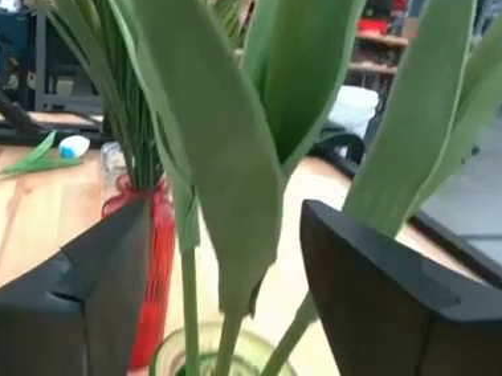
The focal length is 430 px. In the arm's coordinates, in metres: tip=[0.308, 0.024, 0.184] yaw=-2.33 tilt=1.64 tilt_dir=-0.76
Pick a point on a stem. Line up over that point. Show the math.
Stem: at (231, 329)
Spot straight below the gripper: (229, 212)
Gap right in the image ~ 0.003 m
Gap up in the image ~ -0.001 m
Image right, in the arm's axes = (cos(yaw), sin(yaw)) = (cos(-2.33), sin(-2.33)) = (-0.688, -0.725)
Image up, in the arm's axes = (-sin(yaw), cos(yaw)) = (0.725, -0.688)
Move = gap right * image right + gap up * image up = 0.003 * (-0.688, -0.725) + (-0.001) * (0.725, -0.688) = (-0.003, -0.001) m
Goal = tip + move = (0.308, 0.024) + (-0.003, -0.001) = (0.305, 0.023) m
Length of the move = sqrt((-0.003)**2 + (-0.001)**2) = 0.003 m
Lined up before the move (within 0.02 m)? 0.003 < 0.02, so yes
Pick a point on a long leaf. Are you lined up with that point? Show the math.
Long leaf: at (411, 142)
Spot straight below the gripper: (229, 212)
Gap right in the image ~ 0.041 m
Gap up in the image ~ -0.002 m
Image right, in the arm's axes = (cos(yaw), sin(yaw)) = (cos(-2.33), sin(-2.33)) = (-0.688, -0.725)
Image up, in the arm's axes = (-sin(yaw), cos(yaw)) = (0.725, -0.688)
Move = gap right * image right + gap up * image up = 0.041 * (-0.688, -0.725) + (-0.002) * (0.725, -0.688) = (-0.030, -0.028) m
Goal = tip + move = (0.308, 0.024) + (-0.030, -0.028) = (0.278, -0.004) m
Length of the move = sqrt((-0.030)**2 + (-0.028)**2) = 0.041 m
Lined up (within 0.02 m)? 0.041 >= 0.02, so no
